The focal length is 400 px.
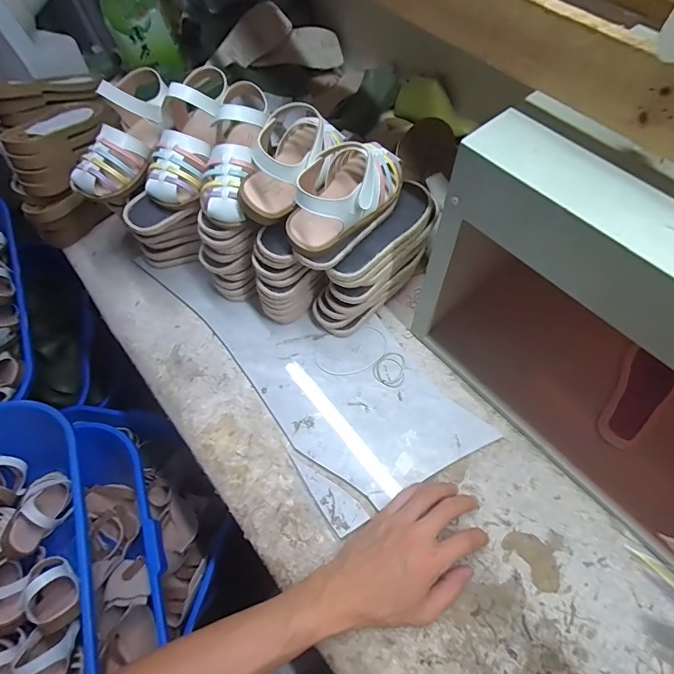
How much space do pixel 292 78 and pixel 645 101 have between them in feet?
2.111

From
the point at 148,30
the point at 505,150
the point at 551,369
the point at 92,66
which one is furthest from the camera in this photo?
the point at 92,66

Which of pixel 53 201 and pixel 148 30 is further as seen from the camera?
pixel 148 30

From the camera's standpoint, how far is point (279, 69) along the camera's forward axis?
0.717 m

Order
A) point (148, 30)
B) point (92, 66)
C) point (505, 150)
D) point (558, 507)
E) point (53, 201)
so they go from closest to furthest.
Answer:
point (505, 150) < point (558, 507) < point (53, 201) < point (148, 30) < point (92, 66)

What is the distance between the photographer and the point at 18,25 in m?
0.530

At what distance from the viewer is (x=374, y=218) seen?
1.387 ft

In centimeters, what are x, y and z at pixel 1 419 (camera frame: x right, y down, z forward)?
(-55.8, 13.7, 66.8)

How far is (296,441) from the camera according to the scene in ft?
1.456

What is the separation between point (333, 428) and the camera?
1.469 feet

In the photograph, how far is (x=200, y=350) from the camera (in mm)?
500

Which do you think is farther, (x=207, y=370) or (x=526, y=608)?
(x=207, y=370)

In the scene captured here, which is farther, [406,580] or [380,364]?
[380,364]

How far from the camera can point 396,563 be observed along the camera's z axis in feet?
1.133

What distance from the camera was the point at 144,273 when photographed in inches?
21.69

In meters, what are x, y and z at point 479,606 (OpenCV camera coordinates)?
(0.133, 0.251, 0.375)

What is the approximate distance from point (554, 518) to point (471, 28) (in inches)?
17.22

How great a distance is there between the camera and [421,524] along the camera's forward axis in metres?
0.371

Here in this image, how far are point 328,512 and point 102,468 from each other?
55.2 cm

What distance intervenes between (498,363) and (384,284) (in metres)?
0.168

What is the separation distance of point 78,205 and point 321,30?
525mm

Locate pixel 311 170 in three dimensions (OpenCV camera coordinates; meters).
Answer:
(-0.023, -0.153, 0.370)

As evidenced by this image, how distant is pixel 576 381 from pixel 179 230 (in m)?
0.509
